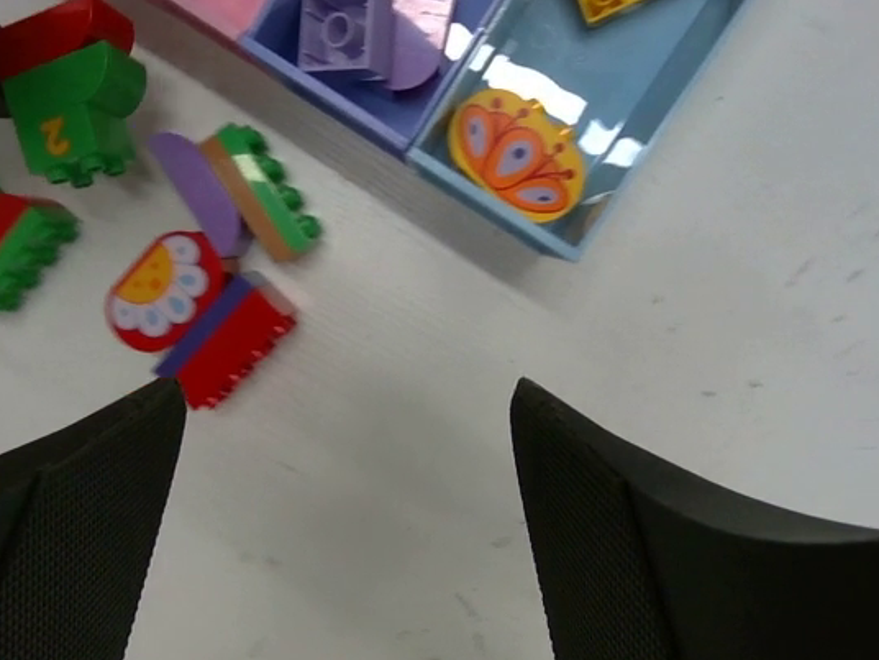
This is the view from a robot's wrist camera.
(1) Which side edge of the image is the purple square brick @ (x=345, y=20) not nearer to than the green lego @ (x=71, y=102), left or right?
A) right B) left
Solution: B) left
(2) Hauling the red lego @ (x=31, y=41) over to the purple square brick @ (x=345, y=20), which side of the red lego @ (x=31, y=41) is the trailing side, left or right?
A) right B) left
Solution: B) left
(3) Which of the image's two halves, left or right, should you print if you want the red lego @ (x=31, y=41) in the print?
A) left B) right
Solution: A) left
